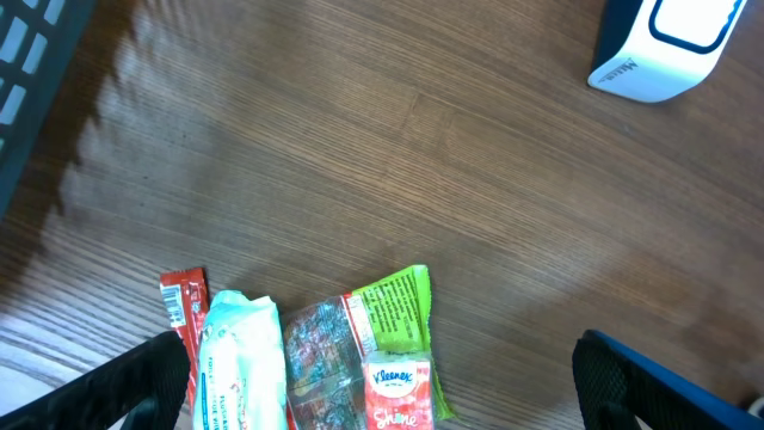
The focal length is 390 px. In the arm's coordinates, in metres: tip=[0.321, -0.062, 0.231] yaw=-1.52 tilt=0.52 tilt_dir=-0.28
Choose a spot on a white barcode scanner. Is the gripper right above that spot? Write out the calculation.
White barcode scanner: pixel (664, 36)
Spot straight below the gripper: (331, 262)
Error right in the picture ≈ 0.270 m
Error up in the picture ≈ 0.192 m
Picture right, in the arm's axes = (cos(yaw), sin(yaw)) = (cos(-1.52), sin(-1.52)) = (0.051, -0.999)
Picture up, in the arm's axes = (-sin(yaw), cos(yaw)) = (0.999, 0.051)
Move = error right × picture right + error up × picture up = 0.270 × (0.051, -0.999) + 0.192 × (0.999, 0.051) = (0.206, -0.260) m
New position = tip + move = (0.321, -0.062) + (0.206, -0.260) = (0.527, -0.322) m
Distance to move = √(0.206² + (-0.260)²) = 0.332 m
Lined up (within 0.02 m)? 0.332 ≥ 0.02, so no
